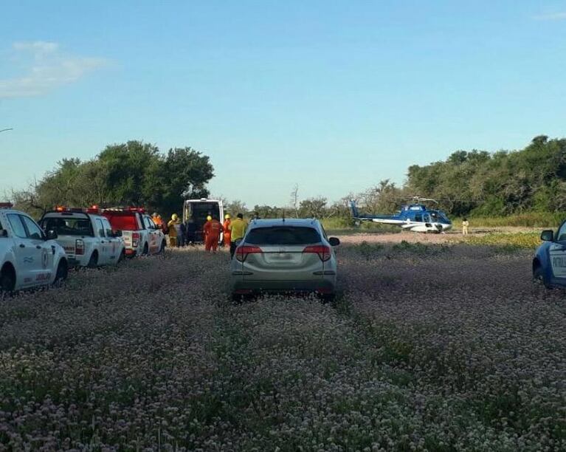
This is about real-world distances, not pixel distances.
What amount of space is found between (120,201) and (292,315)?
58110 mm

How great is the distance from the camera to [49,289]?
15.3 metres

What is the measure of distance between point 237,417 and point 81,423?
4.32 feet

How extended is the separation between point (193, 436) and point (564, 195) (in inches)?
2993

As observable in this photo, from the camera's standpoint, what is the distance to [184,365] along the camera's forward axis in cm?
767

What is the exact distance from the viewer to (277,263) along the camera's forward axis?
13.7m

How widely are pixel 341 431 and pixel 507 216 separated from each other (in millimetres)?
76880

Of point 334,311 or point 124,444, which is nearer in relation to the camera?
point 124,444

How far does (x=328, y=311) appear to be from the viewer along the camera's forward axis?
12.1 meters

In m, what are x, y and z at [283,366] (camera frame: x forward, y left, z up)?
(7.64, -0.01, -1.35)

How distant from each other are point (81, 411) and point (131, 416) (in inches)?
20.0

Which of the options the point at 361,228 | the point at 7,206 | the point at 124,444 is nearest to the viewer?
the point at 124,444

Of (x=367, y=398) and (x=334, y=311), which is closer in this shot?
(x=367, y=398)

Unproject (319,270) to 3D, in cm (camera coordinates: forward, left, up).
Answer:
(1363, -62, -77)

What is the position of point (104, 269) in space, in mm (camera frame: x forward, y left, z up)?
(20172, 4543, -1117)

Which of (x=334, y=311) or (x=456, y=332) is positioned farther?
(x=334, y=311)

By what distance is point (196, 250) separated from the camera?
29656 mm

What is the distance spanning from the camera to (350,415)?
19.8 feet

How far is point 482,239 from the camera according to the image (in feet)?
132

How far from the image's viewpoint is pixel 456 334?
908 centimetres

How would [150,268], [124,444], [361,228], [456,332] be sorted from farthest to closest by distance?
1. [361,228]
2. [150,268]
3. [456,332]
4. [124,444]

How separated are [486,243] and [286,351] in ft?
95.5

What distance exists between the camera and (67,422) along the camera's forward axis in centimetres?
561
